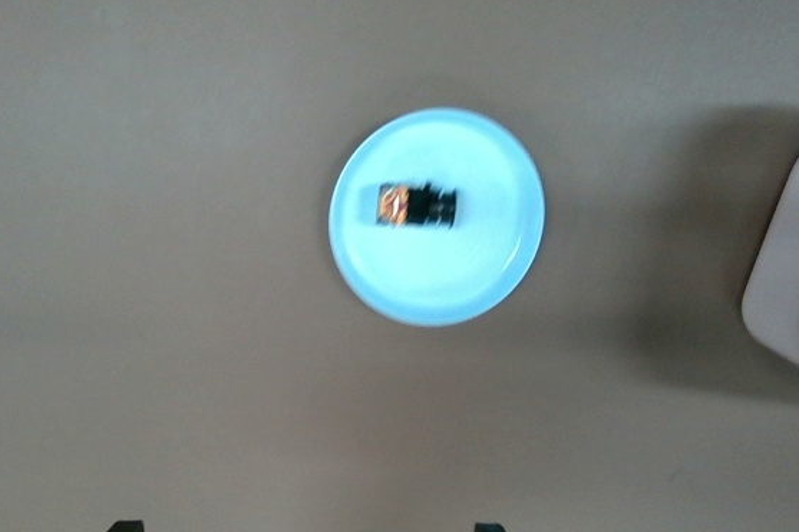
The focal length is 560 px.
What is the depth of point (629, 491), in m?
0.585
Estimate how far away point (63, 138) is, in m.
0.499
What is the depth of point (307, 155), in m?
0.493
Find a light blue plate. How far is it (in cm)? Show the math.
Pixel: (428, 276)
Edge pixels: (358, 295), (516, 138)
Size in pixels = sqrt((516 - 358)^2 + (295 - 138)^2) = 223 px
True size ≈ 19.0 cm
Depth = focal length * true size / size in pixels = 560 * 19.0 / 223 = 47.7 cm
